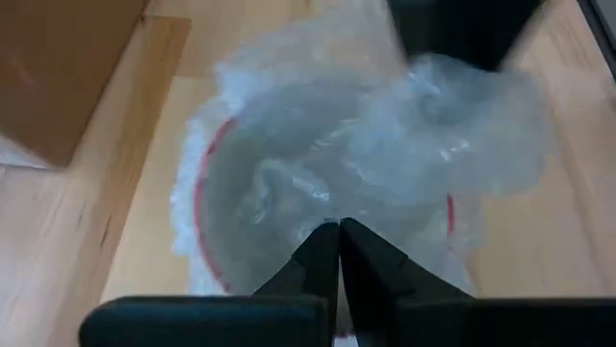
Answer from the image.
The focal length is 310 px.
Looking at pixel (545, 233) and pixel (534, 60), what sits nearer the lens is pixel (545, 233).
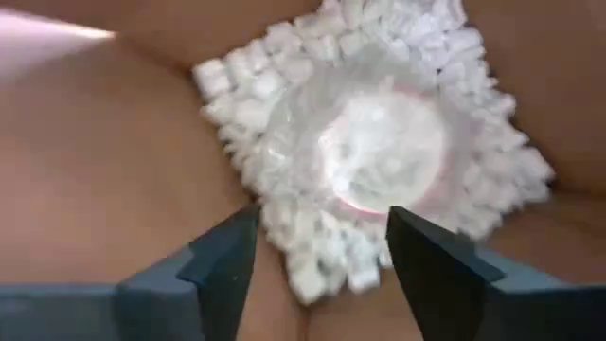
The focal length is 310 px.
Looking at pixel (128, 107) and pixel (229, 296), what sits nearer the lens is pixel (229, 296).
